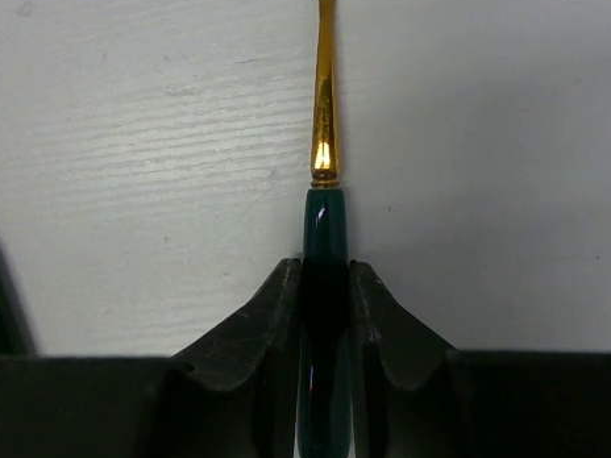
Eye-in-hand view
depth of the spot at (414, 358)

7.8 centimetres

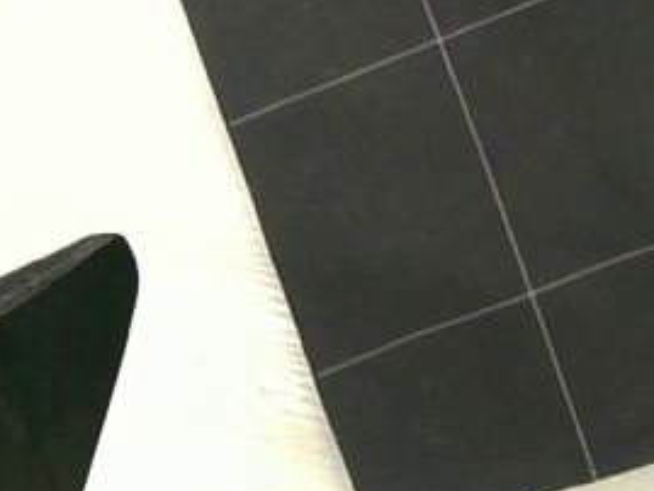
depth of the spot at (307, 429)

32.9 centimetres

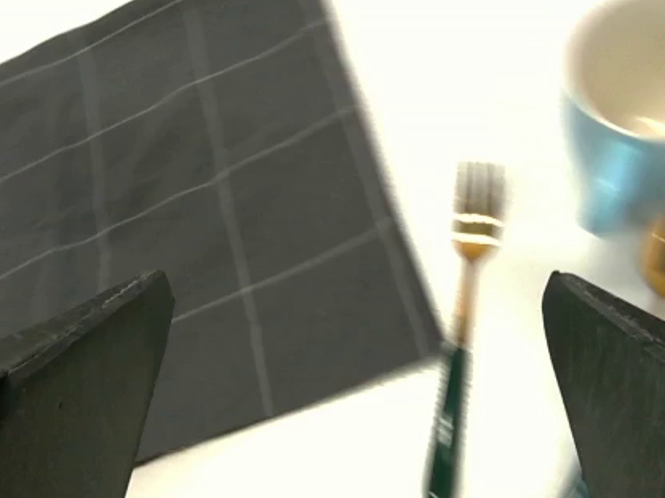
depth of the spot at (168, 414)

38.6 centimetres

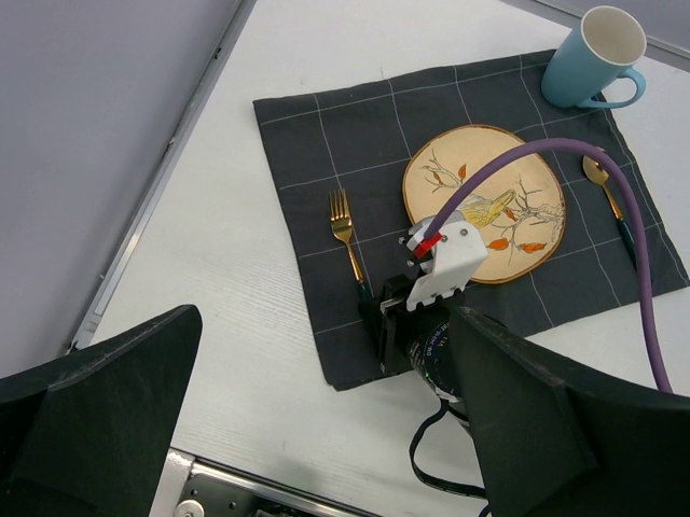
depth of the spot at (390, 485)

43.6 centimetres

